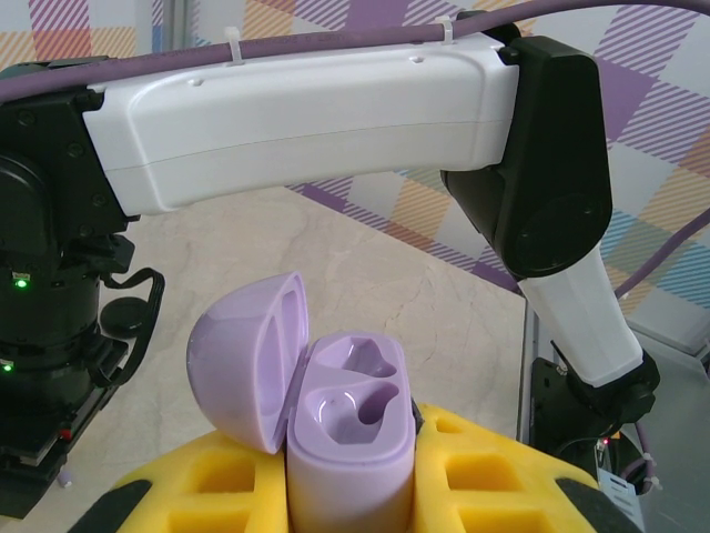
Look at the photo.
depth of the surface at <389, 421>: 6.8 centimetres
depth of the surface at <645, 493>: 45.6 centimetres
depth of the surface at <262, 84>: 17.6 centimetres
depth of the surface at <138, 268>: 50.9 centimetres
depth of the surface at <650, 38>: 54.6 centimetres
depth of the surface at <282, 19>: 71.0 centimetres
